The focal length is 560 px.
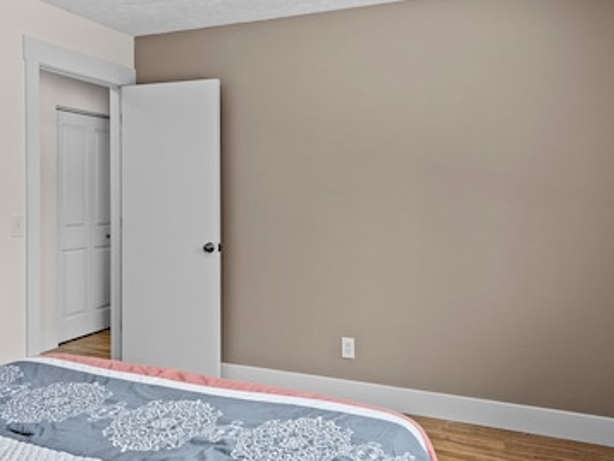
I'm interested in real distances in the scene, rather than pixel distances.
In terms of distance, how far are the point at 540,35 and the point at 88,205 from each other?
394 centimetres

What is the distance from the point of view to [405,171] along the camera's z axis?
3.29m

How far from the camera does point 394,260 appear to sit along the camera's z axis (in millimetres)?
3335

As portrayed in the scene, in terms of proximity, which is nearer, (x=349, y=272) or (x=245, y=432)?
(x=245, y=432)

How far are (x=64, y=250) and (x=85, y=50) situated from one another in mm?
1946

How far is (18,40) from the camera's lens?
10.1 feet

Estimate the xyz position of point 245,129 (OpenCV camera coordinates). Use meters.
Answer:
(-0.42, -0.67, 3.69)

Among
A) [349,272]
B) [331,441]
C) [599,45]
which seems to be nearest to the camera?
[331,441]

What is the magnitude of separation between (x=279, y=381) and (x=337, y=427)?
2187 millimetres

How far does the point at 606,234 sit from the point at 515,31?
1170mm

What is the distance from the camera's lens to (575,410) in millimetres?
3006

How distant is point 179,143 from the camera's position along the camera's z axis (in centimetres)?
370

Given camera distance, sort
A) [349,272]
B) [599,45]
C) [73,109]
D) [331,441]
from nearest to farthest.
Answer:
1. [331,441]
2. [599,45]
3. [349,272]
4. [73,109]

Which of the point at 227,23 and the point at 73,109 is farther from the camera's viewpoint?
the point at 73,109

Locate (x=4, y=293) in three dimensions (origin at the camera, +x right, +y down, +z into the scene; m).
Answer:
(-1.68, 0.35, 3.06)

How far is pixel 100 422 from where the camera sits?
1563 millimetres

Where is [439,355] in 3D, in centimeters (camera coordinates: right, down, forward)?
(75, 71, 327)

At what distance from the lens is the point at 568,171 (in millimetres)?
2966

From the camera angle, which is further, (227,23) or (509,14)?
(227,23)

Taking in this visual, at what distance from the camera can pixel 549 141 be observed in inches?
118

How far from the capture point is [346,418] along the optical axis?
1.60m

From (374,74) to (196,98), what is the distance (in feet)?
3.84

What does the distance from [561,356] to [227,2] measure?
8.96 ft
